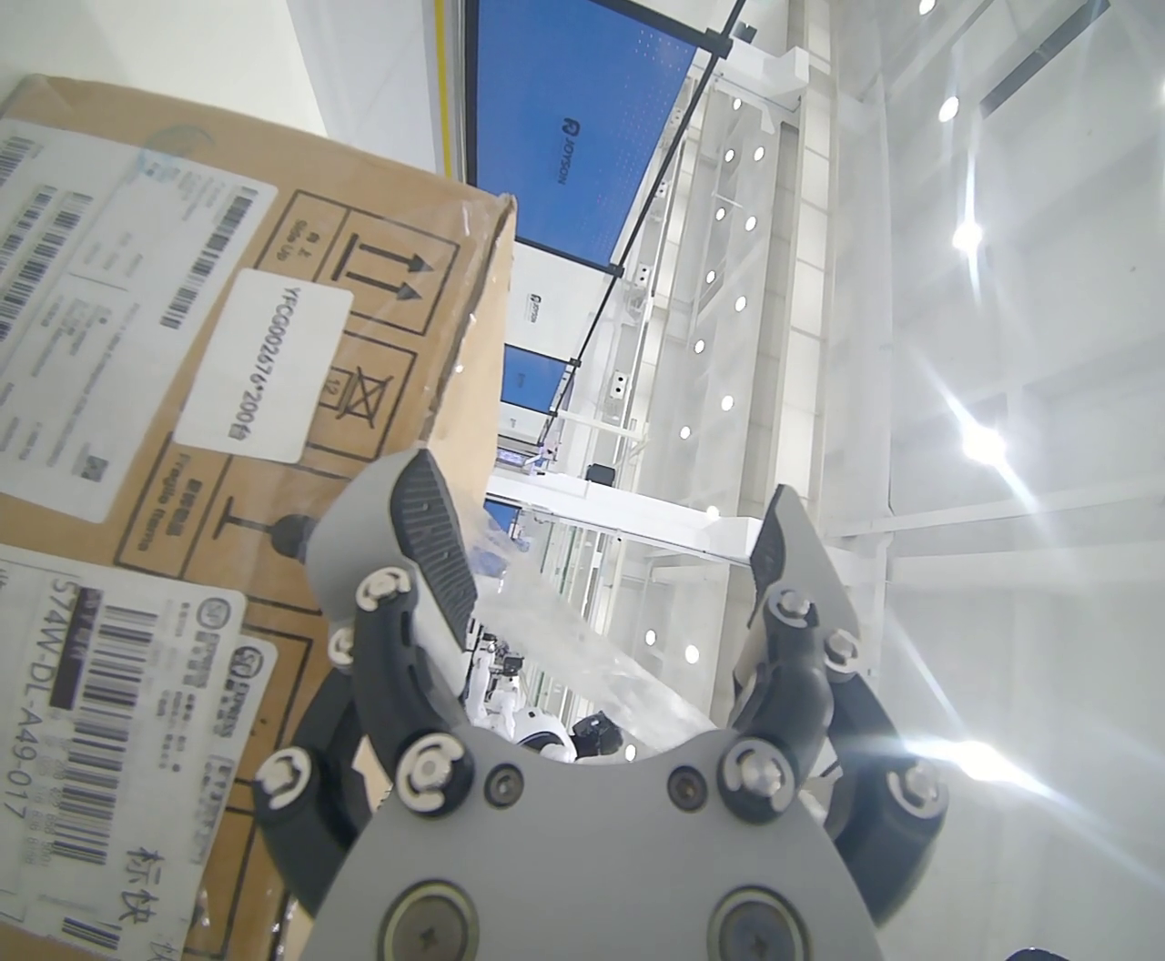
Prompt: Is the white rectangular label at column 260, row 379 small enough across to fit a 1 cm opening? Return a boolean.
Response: false

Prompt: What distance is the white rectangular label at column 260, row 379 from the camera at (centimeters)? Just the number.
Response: 10.2

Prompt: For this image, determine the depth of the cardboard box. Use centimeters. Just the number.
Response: 11.9

